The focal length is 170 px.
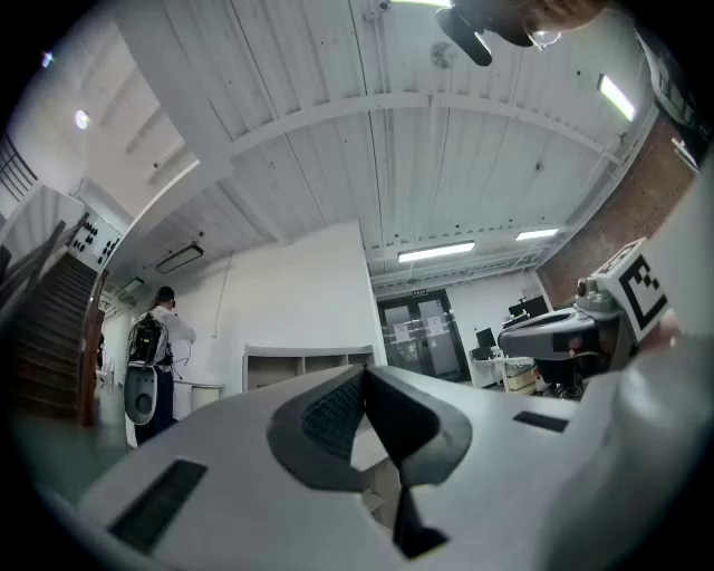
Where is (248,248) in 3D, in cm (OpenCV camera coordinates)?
(-166.3, -53.9, 223.3)

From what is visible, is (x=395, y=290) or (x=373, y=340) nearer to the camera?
(x=373, y=340)

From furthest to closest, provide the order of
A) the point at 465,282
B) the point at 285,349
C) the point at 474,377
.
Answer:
the point at 465,282 → the point at 474,377 → the point at 285,349

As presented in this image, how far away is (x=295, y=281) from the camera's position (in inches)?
71.24

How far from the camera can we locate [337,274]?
1754 mm

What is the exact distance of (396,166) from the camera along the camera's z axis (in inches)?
59.76

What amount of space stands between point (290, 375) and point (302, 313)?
76.4 centimetres

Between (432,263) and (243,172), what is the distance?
10.675ft

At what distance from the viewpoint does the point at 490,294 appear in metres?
3.764

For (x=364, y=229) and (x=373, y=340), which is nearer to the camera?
(x=373, y=340)

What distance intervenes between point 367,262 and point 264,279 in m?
1.517

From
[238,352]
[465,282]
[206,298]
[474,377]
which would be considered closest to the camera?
[238,352]

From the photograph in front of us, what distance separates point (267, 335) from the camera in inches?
62.23

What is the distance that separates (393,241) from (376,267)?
0.665 m

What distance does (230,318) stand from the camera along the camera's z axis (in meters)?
1.749

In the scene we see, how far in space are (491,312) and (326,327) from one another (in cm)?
419.8

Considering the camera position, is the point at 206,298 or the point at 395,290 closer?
the point at 206,298

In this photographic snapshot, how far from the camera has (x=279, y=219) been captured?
1907 millimetres

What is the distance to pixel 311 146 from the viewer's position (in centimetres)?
124.0

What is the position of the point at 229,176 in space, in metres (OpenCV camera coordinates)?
(-1.148, -0.952, 1.119)

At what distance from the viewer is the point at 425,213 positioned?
6.977 ft

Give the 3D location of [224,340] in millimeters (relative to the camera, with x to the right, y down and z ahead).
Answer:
(-1591, 675, 1630)

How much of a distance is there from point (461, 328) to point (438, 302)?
32.94 inches
